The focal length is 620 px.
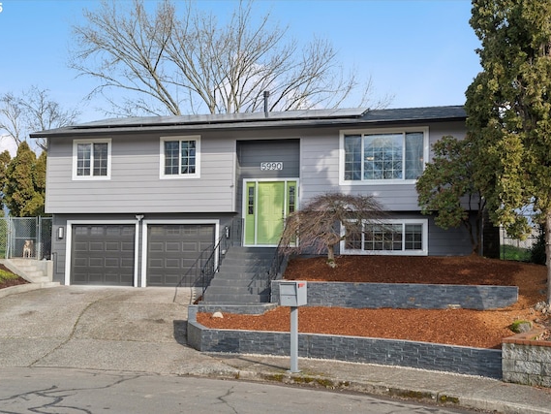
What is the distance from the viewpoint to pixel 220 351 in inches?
476

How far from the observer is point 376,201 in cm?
1736

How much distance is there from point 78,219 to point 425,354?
13.6 metres

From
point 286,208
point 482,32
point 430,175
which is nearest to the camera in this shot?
point 482,32

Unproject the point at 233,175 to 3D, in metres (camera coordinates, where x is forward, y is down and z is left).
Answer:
(18.91, -0.95, 1.28)

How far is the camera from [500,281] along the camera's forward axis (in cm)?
1428

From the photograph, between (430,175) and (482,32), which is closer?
(482,32)

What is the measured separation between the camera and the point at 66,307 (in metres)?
16.0

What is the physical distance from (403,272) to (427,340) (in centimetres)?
447

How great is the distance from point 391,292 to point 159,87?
23948 millimetres

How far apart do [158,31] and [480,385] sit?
28.2m

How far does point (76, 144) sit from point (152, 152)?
8.85ft

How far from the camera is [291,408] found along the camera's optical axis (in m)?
7.95

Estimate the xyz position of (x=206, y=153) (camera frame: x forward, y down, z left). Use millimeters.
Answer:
(19273, -1667, 2151)

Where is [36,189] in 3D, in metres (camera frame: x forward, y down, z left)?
(24.84, -0.71, 9.68)

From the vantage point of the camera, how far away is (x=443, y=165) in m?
15.9

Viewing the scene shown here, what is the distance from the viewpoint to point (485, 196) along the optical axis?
1333cm

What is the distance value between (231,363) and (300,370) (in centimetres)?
151

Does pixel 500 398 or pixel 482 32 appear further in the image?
pixel 482 32

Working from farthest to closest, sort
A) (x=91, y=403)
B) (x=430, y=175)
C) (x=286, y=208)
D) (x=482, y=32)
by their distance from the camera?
(x=286, y=208), (x=430, y=175), (x=482, y=32), (x=91, y=403)

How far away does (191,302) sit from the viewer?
16.8m

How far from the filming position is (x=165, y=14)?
32901mm

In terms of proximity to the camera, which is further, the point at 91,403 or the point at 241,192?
the point at 241,192
